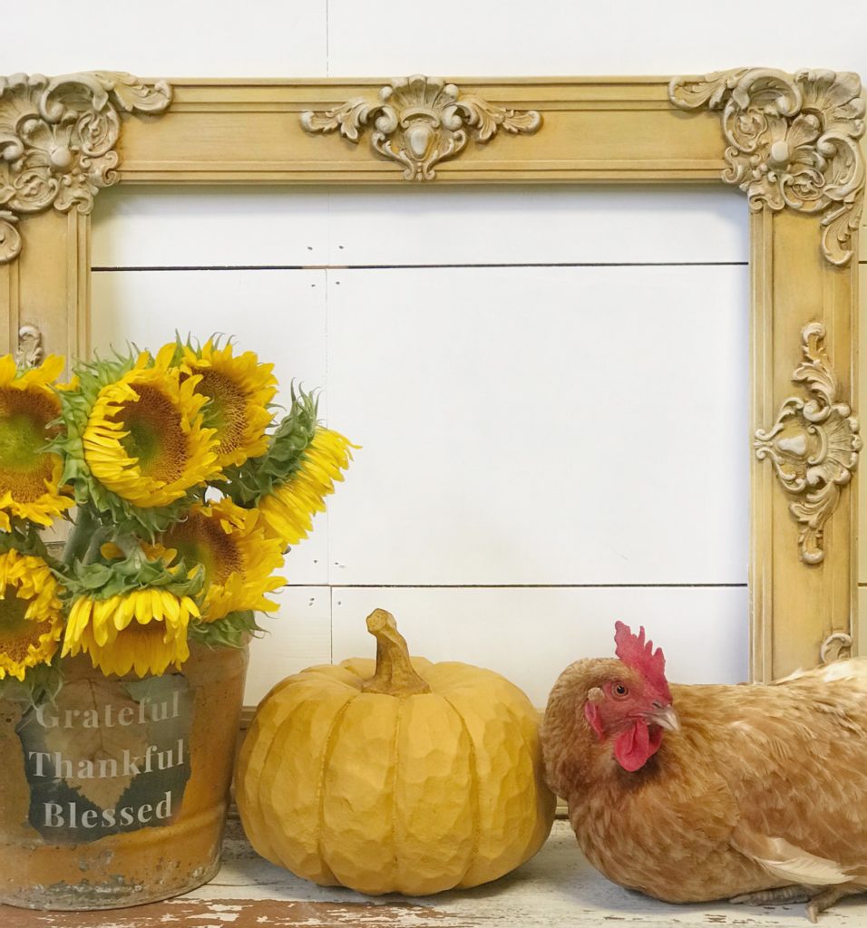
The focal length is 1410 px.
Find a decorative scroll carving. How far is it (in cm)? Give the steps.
Pixel: (813, 445)
Endpoints: (811, 564), (814, 322)
Size in pixels = √((814 - 811)² + (564 - 322)²) = 242 px
True size ≈ 19.4 cm
Distance = focal length · true size / size in pixels = 1410 · 19.4 / 242 = 113.0 cm
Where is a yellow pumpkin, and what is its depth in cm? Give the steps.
Pixel: (394, 773)
Endpoints: (238, 768), (542, 778)
Size in pixels = √((542 - 238)² + (778 - 768)²) = 304 px
True size ≈ 21.0 cm
Distance = focal length · true size / size in pixels = 1410 · 21.0 / 304 = 97.4 cm
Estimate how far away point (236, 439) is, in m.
0.939
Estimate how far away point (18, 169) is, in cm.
113.8
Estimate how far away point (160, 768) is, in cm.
96.1
